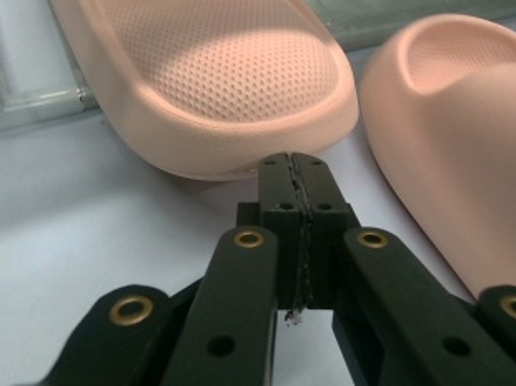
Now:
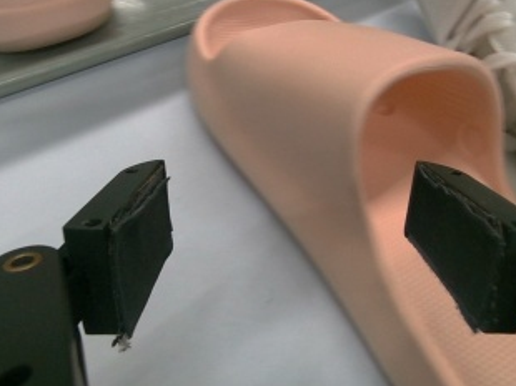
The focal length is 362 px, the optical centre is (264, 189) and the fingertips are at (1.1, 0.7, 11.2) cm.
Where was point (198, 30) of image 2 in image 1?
[398, 57]
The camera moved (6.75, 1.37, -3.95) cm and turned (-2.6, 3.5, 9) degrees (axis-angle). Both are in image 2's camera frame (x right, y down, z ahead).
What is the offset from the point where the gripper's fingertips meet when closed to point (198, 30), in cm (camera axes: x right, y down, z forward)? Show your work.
Match in image 1: (398, 57)
Lens distortion: small
Without the rotation = (398, 57) rotated by (2.6, -3.5, -9) degrees = (352, 23)
Disparity in x = 352 - 198 = 154 px
Pixels from centre = 352 - 264 = 88 px
Depth = (focal length * move right - pixels from centre * move ahead) / disparity = (362 * 6.75 - 88 * (-3.95)) / 154 = (2443.5 - (-347.6)) / 154 = 2791.1 / 154 = 18.1 cm
Right of the camera = (x - centre x) * depth / focal length = (198 - 264) * 18.1 / 362 = -3.3 cm
Down from the camera = (y - centre y) * depth / focal length = (30 - 189) * 18.1 / 362 = -8.0 cm
From the fingertips = (right, down, depth) - fingertips = (-3.3, -8.0, 18.1) - (1.1, 0.7, 11.2) = (-4.4, -8.7, 6.9) cm
Is that point where the fingertips would close? no
